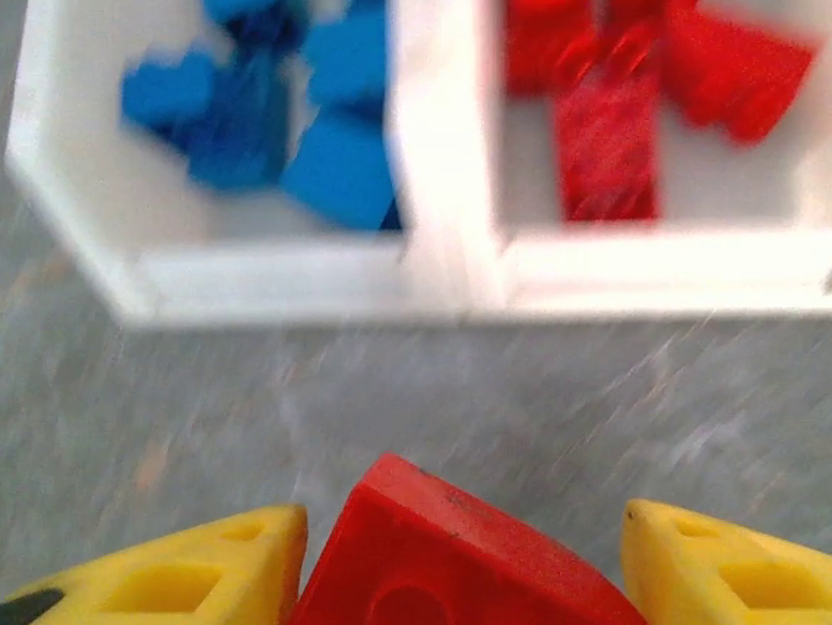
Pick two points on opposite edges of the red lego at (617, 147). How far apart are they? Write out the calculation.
Actual span ≈ 3.1 cm
Edge pixels: (557, 147), (655, 147)
Span in pixels = 655 - 557 = 98 px
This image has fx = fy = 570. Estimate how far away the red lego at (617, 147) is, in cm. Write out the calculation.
Distance from the camera = focal length * actual span / span in pixels = 570 * 3.1 / 98 = 18.0 cm
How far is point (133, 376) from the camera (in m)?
0.228
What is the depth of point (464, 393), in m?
0.205
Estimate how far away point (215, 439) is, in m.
0.218
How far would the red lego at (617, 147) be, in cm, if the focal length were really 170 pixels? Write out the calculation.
Distance from the camera = focal length * actual span / span in pixels = 170 * 3.1 / 98 = 5.4 cm
